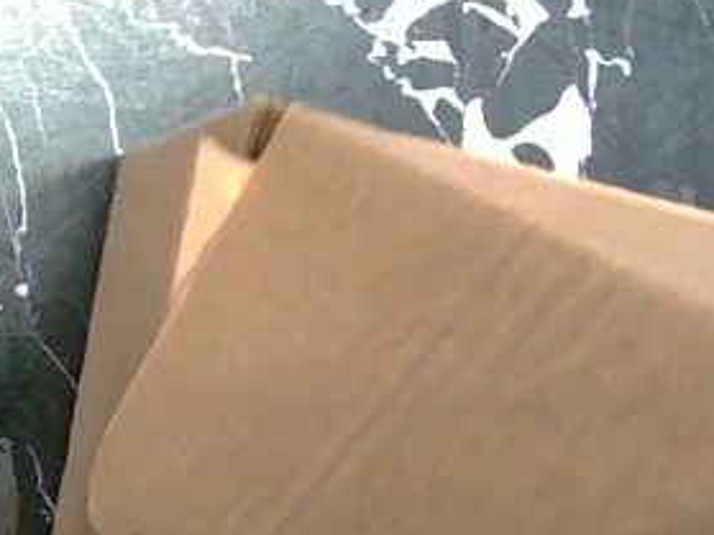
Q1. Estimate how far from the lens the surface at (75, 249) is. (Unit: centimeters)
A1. 17.4

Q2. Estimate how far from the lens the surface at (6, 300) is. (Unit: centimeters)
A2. 16.9

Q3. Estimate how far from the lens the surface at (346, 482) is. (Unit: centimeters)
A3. 9.2

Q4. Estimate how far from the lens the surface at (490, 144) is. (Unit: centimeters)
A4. 20.8

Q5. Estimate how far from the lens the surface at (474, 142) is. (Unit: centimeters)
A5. 20.6

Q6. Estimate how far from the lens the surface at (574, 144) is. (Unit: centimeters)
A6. 21.7

